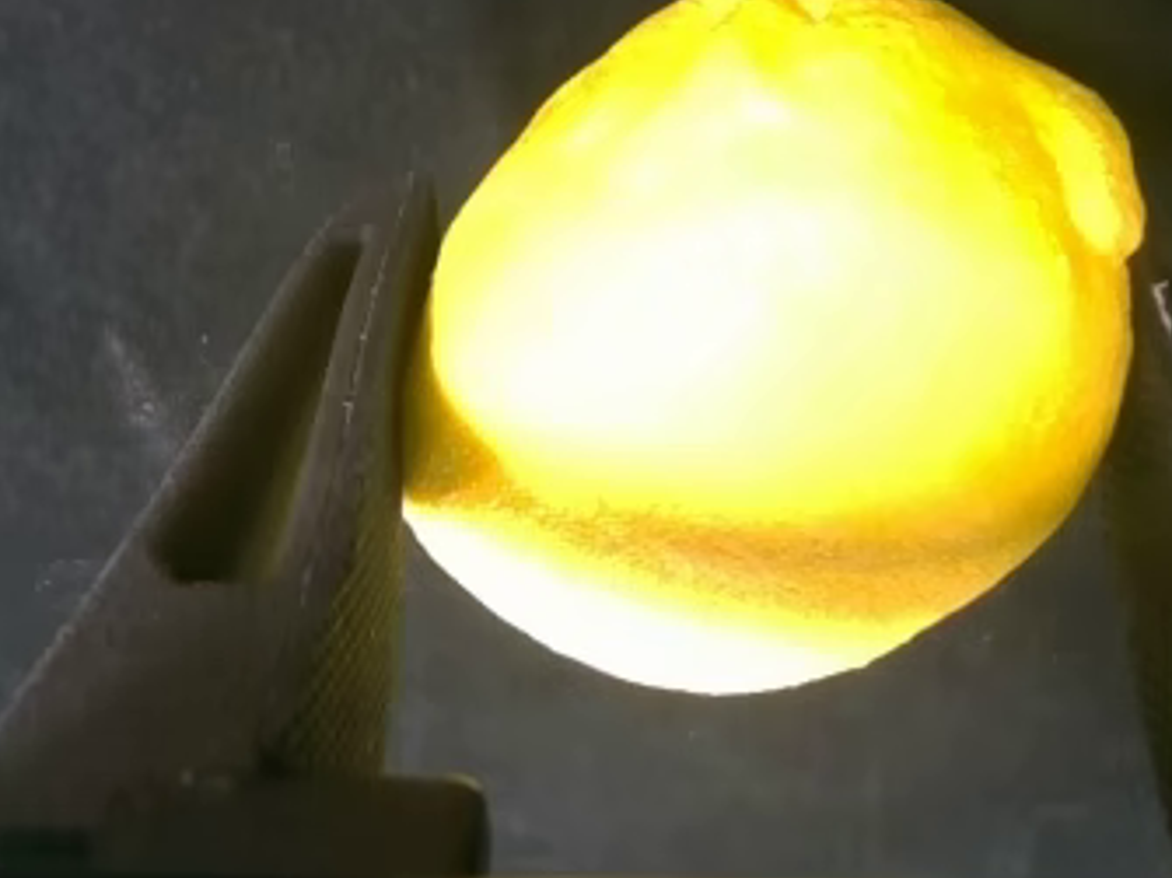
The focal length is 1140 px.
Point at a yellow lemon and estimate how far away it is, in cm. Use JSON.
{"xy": [771, 362], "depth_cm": 9.4}
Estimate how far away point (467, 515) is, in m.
0.107
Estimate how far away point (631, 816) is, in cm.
21.3
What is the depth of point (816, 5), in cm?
10.3
